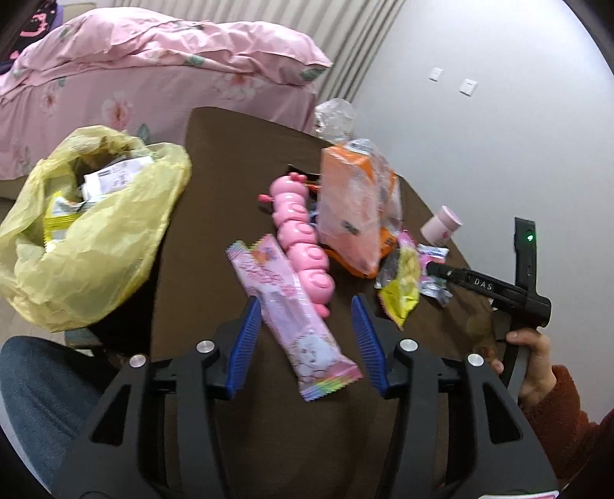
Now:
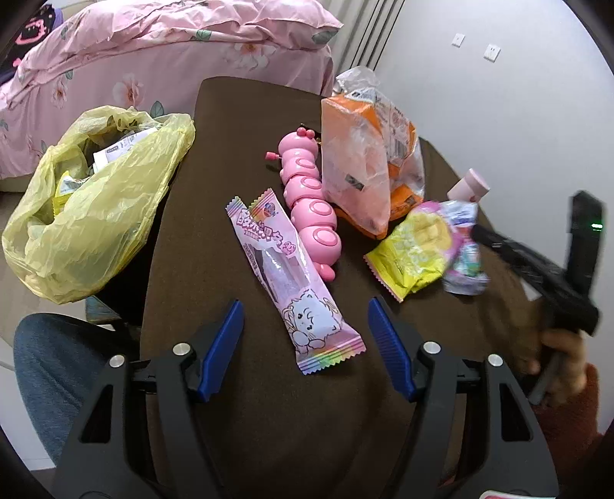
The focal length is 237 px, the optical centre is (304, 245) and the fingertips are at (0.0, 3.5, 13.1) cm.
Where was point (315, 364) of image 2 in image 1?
[316, 392]
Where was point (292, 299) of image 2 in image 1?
[296, 337]
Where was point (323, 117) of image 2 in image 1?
[323, 166]
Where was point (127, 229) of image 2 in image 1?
[129, 264]
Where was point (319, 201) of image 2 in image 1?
[312, 246]
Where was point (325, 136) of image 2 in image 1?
[325, 184]
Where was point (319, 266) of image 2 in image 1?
[316, 306]
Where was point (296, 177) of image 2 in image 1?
[290, 222]
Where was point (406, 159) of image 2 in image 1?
[386, 203]
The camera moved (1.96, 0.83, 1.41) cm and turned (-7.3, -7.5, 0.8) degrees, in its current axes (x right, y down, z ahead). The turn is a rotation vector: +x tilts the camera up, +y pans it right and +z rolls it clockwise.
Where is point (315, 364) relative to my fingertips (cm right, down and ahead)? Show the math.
In image 1: (316, 392)
Lens distortion: significant, but it mostly cancels in the depth
With the camera's turn undone = (316, 392) rotated by (7.3, 7.5, -0.8) degrees = (347, 354)
Parallax in x = 347 - 315 = 32 px
Pixels from centre = 347 - 304 = 43 px
Depth = (focal length * move right - pixels from centre * move ahead) / parallax = (237 * 1.96 - 43 * 1.41) / 32 = (464.52 - 60.63) / 32 = 403.89 / 32 = 12.6 cm
Right of the camera ~ 0.6 cm
Down from the camera ~ 7.0 cm
From the fingertips = (right, down, depth) - fingertips = (0.6, 7.0, 12.6) - (0.0, 3.5, 13.1) = (0.6, 3.5, -0.5) cm
Would closing now pinch that exact spot? no
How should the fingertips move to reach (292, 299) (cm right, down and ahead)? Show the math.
In image 1: (296, 337)
Lens distortion: small
With the camera's turn undone = (296, 337) rotated by (7.3, 7.5, -0.8) degrees = (328, 304)
Parallax in x = 328 - 292 = 36 px
Pixels from centre = 328 - 304 = 24 px
Depth = (focal length * move right - pixels from centre * move ahead) / parallax = (237 * 1.96 - 24 * 1.41) / 36 = (464.52 - 33.84) / 36 = 430.68 / 36 = 12.0 cm
Right of the camera = (x - centre x) * depth / focal length = (292 - 304) * 12.0 / 237 = -0.6 cm
Down from the camera = (y - centre y) * depth / focal length = (299 - 245) * 12.0 / 237 = 2.7 cm
From the fingertips = (right, down, depth) - fingertips = (-0.6, 2.7, 12.0) - (0.0, 3.5, 13.1) = (-0.6, -0.8, -1.1) cm
Would closing now pinch that exact spot? yes
